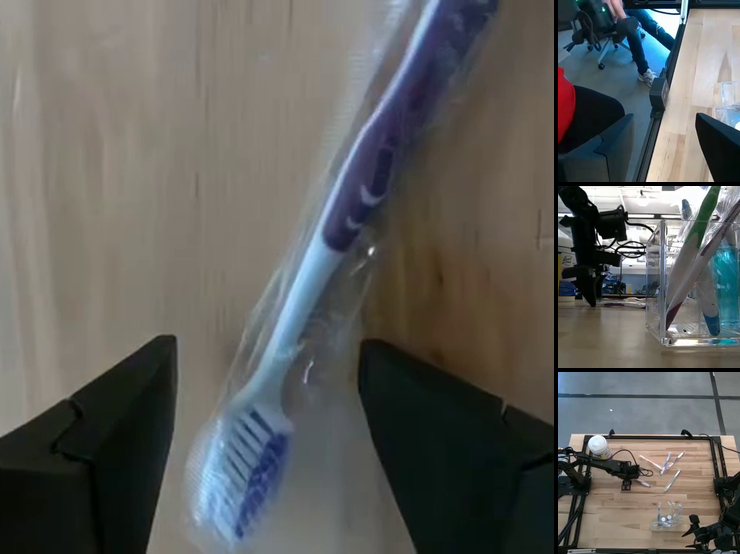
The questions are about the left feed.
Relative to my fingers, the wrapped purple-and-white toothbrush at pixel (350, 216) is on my right.
